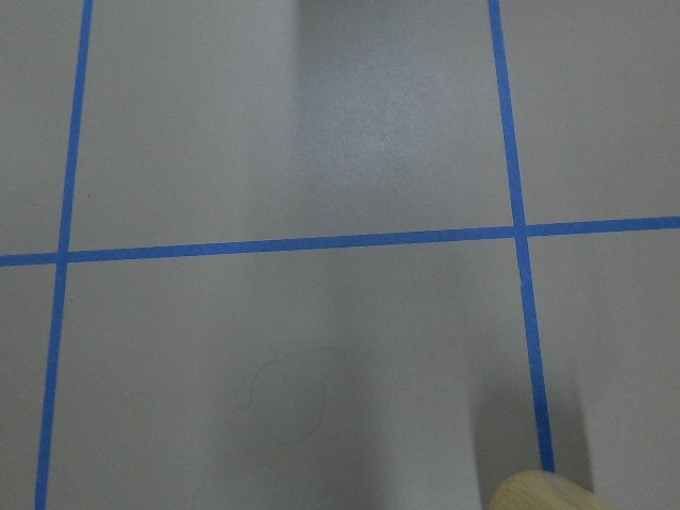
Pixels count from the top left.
Query: I'd like the distance from the camera to pixel (510, 31).
A: 44.8 cm
B: 24.8 cm
C: 13.7 cm
Result: A: 44.8 cm
Query: Taking 64 cm as the threshold, is pixel (288, 291) beyond it from the camera?
A: Yes
B: No
Result: B: No
Query: Depth-wise, pixel (594, 315) or pixel (151, 153): which comes first?
A: pixel (594, 315)
B: pixel (151, 153)
Result: A: pixel (594, 315)
Query: Find the depth of pixel (149, 291).
A: 92.9 cm
B: 42.7 cm
Result: B: 42.7 cm
Query: Taking 81 cm as the threshold, is pixel (481, 302) beyond it from the camera?
A: No
B: Yes
Result: A: No
Query: How far away from the viewer does pixel (104, 206) sit?
A: 15.1 cm
B: 26.0 cm
C: 44.7 cm
Result: C: 44.7 cm
Query: Work out how far pixel (104, 206) is from pixel (151, 153).
A: 23.0 cm
B: 6.4 cm
C: 12.2 cm
Result: B: 6.4 cm
